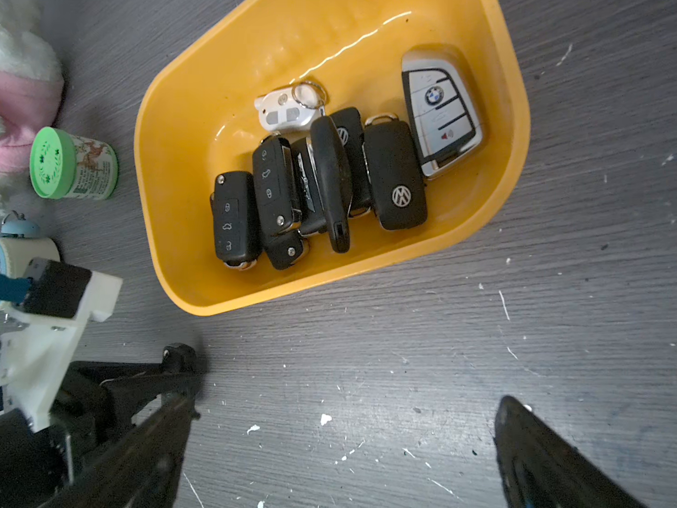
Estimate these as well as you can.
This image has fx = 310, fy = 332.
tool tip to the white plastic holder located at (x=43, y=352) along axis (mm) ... 75
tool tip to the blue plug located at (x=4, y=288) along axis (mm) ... 85
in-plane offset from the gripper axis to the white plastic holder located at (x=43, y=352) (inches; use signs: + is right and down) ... (-7.5, 2.3)
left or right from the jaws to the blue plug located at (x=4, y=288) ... left
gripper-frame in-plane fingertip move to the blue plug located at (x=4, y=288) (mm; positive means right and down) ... (-205, 20)
